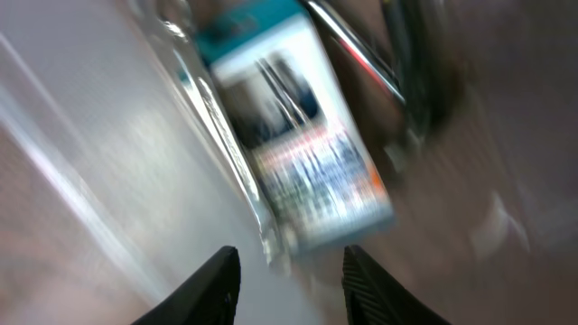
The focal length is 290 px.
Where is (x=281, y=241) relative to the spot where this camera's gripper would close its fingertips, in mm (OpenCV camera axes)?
(-3, 17, 95)

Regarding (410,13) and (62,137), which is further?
(62,137)

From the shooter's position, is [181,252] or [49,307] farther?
[49,307]

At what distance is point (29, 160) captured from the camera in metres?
0.208

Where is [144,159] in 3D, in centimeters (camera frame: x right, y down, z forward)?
(-9.9, -0.1, 20.3)

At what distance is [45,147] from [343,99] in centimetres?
20.7

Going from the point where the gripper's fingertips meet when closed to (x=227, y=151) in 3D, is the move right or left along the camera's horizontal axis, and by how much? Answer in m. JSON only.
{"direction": "left", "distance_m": 0.034}

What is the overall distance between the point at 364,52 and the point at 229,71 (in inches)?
3.18

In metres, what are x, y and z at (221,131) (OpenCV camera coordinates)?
(-0.037, -0.017, 0.166)

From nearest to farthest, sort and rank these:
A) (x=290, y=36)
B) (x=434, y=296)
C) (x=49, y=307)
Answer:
(x=290, y=36), (x=434, y=296), (x=49, y=307)

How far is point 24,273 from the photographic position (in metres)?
0.239

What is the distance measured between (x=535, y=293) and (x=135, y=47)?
1.103 feet

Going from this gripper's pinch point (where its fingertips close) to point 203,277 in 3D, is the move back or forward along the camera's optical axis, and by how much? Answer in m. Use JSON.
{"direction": "back", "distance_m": 0.024}

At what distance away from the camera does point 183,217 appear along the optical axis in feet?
0.710

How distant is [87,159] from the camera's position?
205 millimetres

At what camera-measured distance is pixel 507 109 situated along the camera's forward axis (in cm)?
18.2

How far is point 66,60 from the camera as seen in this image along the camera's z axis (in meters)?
0.184

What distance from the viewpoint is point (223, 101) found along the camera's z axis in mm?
170

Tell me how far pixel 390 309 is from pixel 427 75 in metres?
0.159

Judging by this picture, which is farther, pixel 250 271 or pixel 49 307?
pixel 49 307

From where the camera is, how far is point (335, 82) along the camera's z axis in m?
0.158

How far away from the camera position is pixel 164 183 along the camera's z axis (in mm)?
208

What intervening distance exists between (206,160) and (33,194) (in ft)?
0.448

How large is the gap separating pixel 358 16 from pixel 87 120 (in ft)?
0.615

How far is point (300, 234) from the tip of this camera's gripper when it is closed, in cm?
9.4

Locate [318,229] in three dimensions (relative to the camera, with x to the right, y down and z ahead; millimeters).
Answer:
(20, 43, 186)

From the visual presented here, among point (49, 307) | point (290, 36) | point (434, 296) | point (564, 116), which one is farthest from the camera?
point (49, 307)
